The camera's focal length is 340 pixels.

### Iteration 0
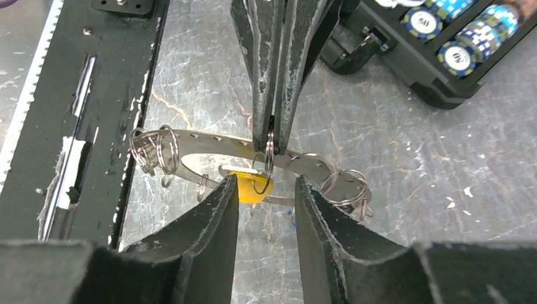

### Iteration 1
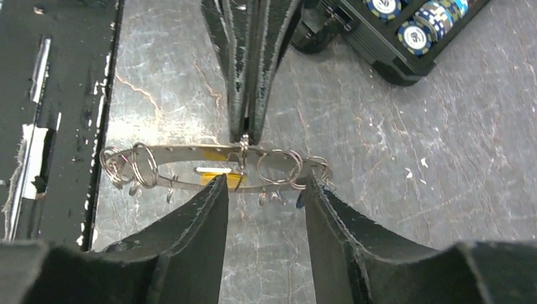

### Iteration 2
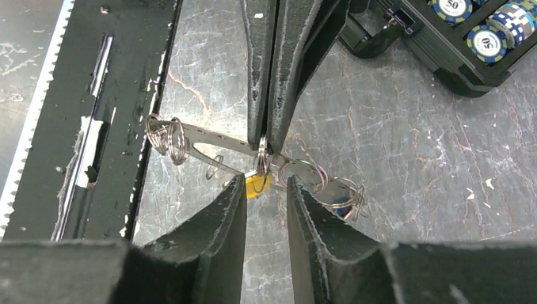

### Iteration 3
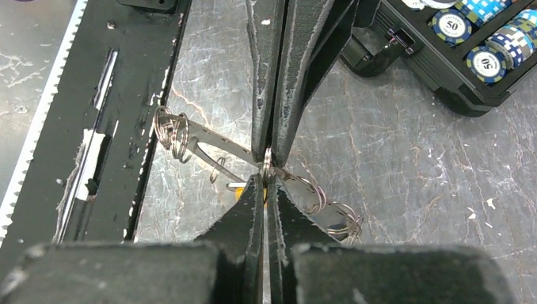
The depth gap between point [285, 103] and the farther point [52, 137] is 228 millimeters.
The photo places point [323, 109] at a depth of 371 millimeters.
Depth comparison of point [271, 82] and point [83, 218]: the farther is point [83, 218].
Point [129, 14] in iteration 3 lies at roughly 394 millimeters from the camera.
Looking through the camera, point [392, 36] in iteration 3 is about 342 millimeters away.
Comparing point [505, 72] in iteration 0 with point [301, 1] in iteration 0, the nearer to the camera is point [301, 1] in iteration 0.
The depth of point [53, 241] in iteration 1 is 319 millimeters.
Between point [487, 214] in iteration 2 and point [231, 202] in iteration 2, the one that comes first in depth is point [231, 202] in iteration 2.
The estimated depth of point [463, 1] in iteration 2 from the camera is 330 millimeters.
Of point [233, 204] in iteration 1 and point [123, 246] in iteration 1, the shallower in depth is point [123, 246] in iteration 1.
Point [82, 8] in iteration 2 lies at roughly 380 millimeters from the camera.
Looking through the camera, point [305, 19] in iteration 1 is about 403 millimeters away.
